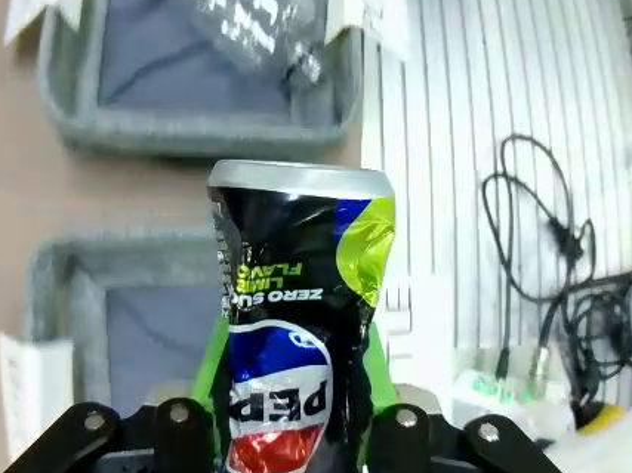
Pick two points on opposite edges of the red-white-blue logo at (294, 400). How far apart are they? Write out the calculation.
Physical span ≈ 2.6 cm
Opposite edges: (229, 400), (331, 401)
Apparent span = √((331 - 229)² + (401 - 400)²) = 102 px
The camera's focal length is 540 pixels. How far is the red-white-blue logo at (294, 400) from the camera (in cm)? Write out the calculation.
Distance from the camera = focal length × physical span / apparent span = 540 × 2.6 / 102 = 13.8 cm
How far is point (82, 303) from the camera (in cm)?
40.4
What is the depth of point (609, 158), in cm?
63.5
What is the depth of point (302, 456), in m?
0.13
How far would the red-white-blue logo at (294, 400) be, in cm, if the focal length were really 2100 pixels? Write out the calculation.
Distance from the camera = focal length × physical span / apparent span = 2100 × 2.6 / 102 = 53.5 cm
